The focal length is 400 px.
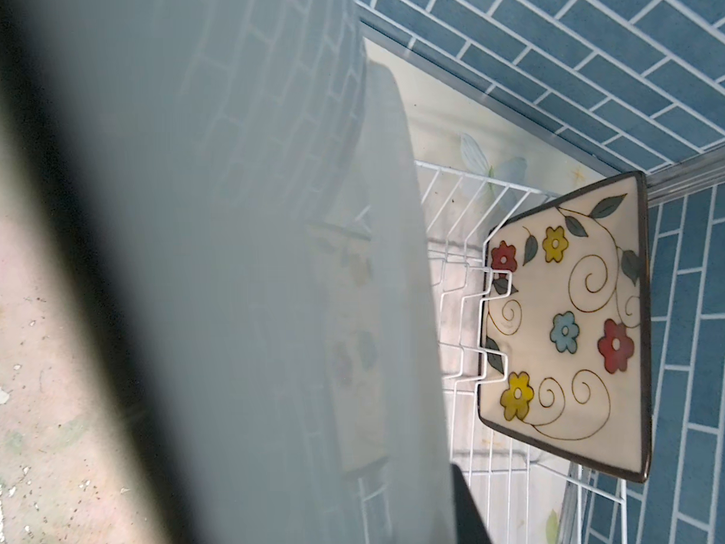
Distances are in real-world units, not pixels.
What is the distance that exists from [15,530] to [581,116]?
2.418 ft

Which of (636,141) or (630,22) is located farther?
(636,141)

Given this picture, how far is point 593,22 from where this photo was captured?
39.3 centimetres

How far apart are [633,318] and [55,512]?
50.4cm

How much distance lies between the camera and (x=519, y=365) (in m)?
0.400

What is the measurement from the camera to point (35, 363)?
1.307 feet

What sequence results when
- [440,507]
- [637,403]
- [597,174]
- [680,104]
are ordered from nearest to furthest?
[440,507] < [637,403] < [680,104] < [597,174]

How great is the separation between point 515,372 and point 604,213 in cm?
17.5

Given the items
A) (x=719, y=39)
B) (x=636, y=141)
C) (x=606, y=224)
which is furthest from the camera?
(x=636, y=141)

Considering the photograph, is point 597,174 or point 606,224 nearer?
point 606,224

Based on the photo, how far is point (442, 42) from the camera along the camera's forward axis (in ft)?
1.641

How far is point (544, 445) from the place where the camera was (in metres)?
0.339

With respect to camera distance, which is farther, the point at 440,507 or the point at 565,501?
the point at 565,501

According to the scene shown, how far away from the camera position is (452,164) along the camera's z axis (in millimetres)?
510

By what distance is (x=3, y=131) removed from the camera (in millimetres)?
415

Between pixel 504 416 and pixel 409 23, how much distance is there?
45.5cm

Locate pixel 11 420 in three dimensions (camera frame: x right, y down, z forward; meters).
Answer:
(-0.300, 0.119, 0.390)

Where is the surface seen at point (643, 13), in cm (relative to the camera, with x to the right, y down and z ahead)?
(28.5, -24.4, 36.3)

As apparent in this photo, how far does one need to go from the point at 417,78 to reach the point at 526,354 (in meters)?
0.354

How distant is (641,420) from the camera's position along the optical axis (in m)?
0.257

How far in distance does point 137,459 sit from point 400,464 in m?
0.420

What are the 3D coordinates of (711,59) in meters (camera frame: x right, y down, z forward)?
(0.371, -0.212, 0.374)

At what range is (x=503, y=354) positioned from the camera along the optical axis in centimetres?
42.1
